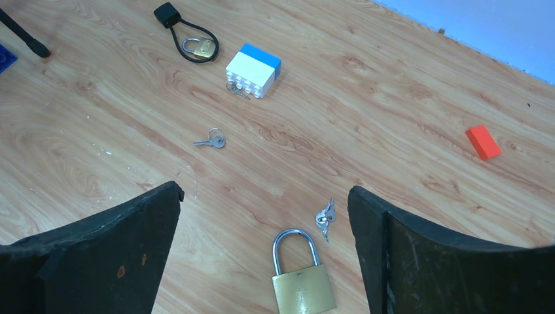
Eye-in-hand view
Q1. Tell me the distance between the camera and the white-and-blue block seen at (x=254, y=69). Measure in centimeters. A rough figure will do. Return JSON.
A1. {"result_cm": 42}

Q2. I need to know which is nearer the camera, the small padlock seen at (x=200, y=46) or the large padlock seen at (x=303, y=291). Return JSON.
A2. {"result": "large padlock"}

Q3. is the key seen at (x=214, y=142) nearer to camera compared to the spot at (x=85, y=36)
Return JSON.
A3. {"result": true}

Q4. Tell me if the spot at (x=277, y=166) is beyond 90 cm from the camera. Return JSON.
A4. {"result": false}

